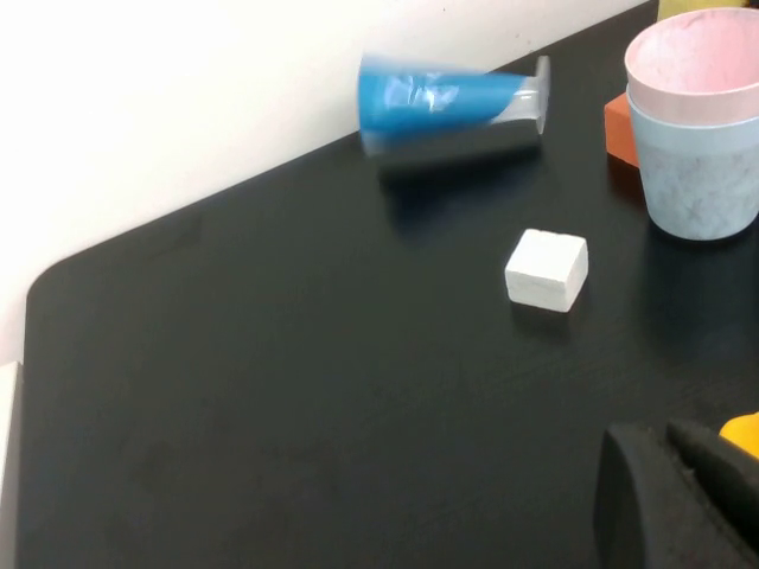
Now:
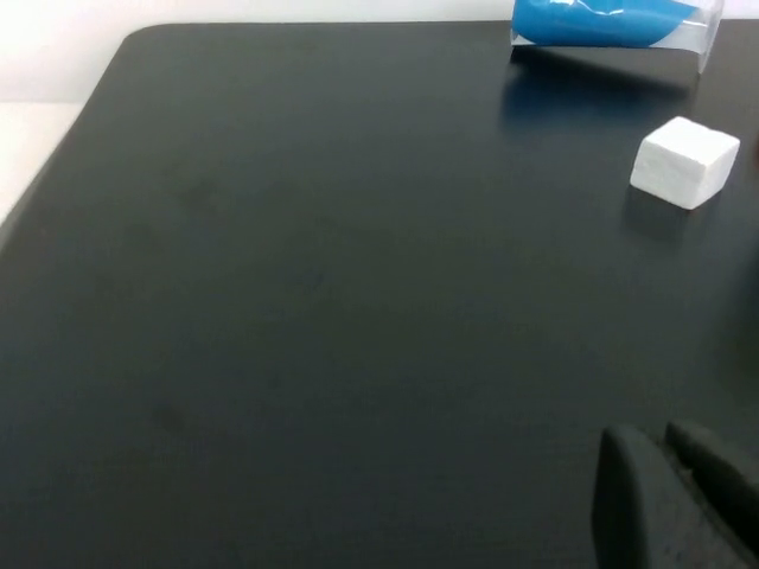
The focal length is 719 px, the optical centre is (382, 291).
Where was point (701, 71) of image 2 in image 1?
[541, 132]
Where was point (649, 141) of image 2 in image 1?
[511, 269]
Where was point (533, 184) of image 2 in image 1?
[431, 333]
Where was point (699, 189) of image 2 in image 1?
[566, 296]
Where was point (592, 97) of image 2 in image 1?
[455, 202]
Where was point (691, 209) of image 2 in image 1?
[567, 310]
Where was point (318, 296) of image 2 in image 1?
[288, 546]
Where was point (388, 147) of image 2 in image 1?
[298, 337]
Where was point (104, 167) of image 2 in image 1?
[63, 465]
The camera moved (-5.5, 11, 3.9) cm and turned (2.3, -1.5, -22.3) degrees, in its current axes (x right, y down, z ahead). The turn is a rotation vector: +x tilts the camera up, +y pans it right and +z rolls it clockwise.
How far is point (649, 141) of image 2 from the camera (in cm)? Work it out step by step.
In image 1: (511, 269)
Lens distortion: small
With the camera's turn undone = (511, 269) rotated by (-2.3, 1.5, 22.3) degrees = (523, 352)
Parallax in y = 352 − 141 = 211 px
Pixels from centre = 352 − 291 = 61 px
Depth = (focal length × move down − pixels from centre × move ahead) ÷ parallax = (719 × 11 − 61 × 3.9) ÷ 211 = (7909 − 237.9) ÷ 211 = 7671.1 ÷ 211 = 36.4 cm
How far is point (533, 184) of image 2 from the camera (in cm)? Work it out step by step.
In image 1: (431, 333)
Lens distortion: small
With the camera's turn undone = (431, 333) rotated by (-2.3, 1.5, 22.3) degrees = (424, 381)
Parallax in y = 381 − 184 = 197 px
Pixels from centre = 381 − 291 = 90 px
Depth = (focal length × move down − pixels from centre × move ahead) ÷ parallax = (719 × 11 − 90 × 3.9) ÷ 197 = (7909 − 351) ÷ 197 = 7558 ÷ 197 = 38.4 cm
